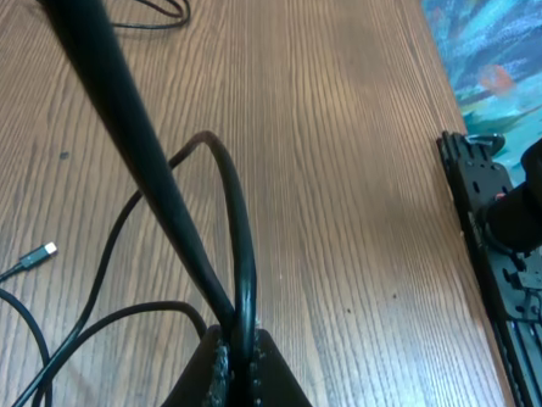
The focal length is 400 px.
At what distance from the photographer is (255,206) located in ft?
1.384

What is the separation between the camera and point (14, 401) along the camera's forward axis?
278 millimetres

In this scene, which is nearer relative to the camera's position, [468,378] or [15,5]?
[468,378]

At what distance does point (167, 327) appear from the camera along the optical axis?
33.5 cm

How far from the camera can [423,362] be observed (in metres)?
0.381

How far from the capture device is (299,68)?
55.8 centimetres

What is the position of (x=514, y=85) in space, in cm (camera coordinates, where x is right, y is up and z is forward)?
(60.3, 29.2, 102.0)

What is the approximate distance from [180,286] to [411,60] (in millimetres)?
511

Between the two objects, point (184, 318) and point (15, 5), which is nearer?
point (184, 318)

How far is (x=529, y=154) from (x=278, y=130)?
25.7cm

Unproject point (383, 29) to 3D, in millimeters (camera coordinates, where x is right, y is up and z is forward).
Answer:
(183, 285, 664)

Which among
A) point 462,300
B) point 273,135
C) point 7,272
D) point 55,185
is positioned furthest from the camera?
point 273,135

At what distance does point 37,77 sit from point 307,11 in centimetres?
41.6

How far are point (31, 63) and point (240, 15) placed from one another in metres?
0.299

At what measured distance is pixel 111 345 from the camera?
1.036 feet

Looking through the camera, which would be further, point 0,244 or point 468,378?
point 468,378

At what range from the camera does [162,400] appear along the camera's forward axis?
30.6 cm

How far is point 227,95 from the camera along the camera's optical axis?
49.6 centimetres

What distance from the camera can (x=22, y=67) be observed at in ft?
1.430

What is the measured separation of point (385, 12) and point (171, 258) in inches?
22.77

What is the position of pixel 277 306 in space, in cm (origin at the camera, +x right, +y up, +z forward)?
(0.5, -9.6, 37.1)

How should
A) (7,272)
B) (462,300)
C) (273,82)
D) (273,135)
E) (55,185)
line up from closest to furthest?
(7,272) < (55,185) < (462,300) < (273,135) < (273,82)

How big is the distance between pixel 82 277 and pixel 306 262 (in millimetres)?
212
